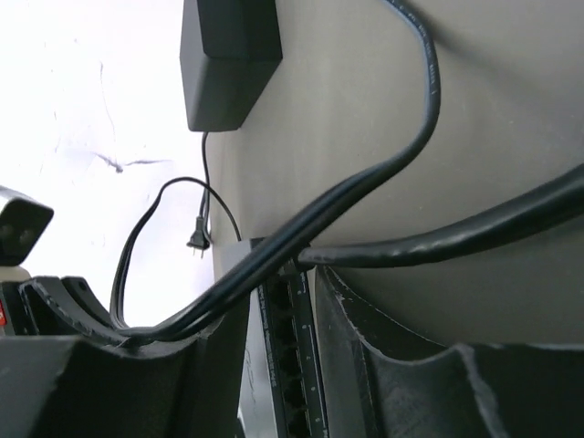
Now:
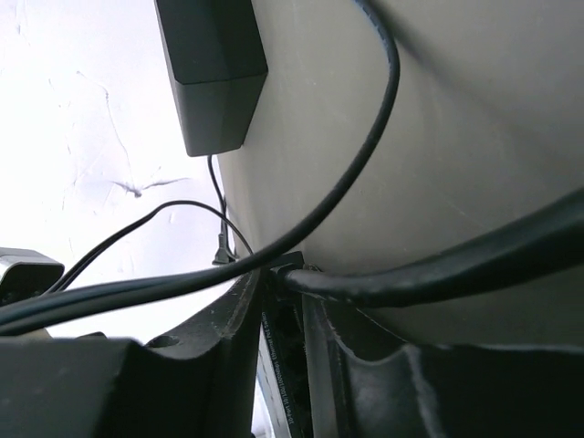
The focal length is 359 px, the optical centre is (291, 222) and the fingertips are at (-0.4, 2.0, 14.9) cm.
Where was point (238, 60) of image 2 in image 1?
[258, 45]
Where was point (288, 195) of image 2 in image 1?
[285, 171]
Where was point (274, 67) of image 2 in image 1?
[290, 54]
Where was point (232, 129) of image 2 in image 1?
[235, 109]
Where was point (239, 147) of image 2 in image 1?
[236, 129]
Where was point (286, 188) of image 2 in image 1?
[284, 164]
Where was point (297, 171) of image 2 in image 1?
[297, 147]
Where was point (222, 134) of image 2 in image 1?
[226, 113]
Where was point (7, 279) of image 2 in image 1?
[5, 213]
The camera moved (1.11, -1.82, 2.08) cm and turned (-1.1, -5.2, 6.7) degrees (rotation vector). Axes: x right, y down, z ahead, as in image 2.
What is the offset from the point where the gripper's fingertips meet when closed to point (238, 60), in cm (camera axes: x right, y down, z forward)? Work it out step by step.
Same point in image 1: (258, 45)
Lens distortion: small
Without the rotation = (258, 45) rotated by (1.1, 5.2, -6.7) degrees = (270, 41)
Disparity in x = 270 - 238 = 32 px
Pixels from centre = 270 - 291 = -21 px
Depth = (focal length · move right - pixels from centre · move ahead) / disparity = (359 · 1.11 - (-21) · 2.08) / 32 = (398.49 - (-43.68)) / 32 = 442.17 / 32 = 13.8 cm
Right of the camera = (x - centre x) · depth / focal length = (238 - 291) · 13.8 / 359 = -2.0 cm
Down from the camera = (y - centre y) · depth / focal length = (60 - 222) · 13.8 / 359 = -6.2 cm
Offset = (right, down, depth) - fingertips = (-2.0, -6.2, 13.8) - (-0.4, 2.0, 14.9) = (-1.6, -8.2, -1.1) cm
Is that point where the fingertips would close? no
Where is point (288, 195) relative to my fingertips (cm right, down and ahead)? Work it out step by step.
Same point in image 1: (285, 171)
Lens distortion: small
Without the rotation = (285, 171) rotated by (1.1, 5.2, -6.7) degrees = (311, 163)
Disparity in y = 163 - 195 = -32 px
Pixels from centre = 163 - 222 = -59 px
Depth = (focal length · move down - pixels from centre · move ahead) / disparity = (359 · (-1.82) - (-59) · 2.08) / (-32) = (-653.38 - (-122.72)) / (-32) = -530.66 / (-32) = 16.6 cm
Right of the camera = (x - centre x) · depth / focal length = (288 - 291) · 16.6 / 359 = -0.1 cm
Down from the camera = (y - centre y) · depth / focal length = (195 - 222) · 16.6 / 359 = -1.2 cm
Offset = (right, down, depth) - fingertips = (-0.1, -1.2, 16.6) - (-0.4, 2.0, 14.9) = (0.3, -3.2, 1.7) cm
Is that point where the fingertips would close? no
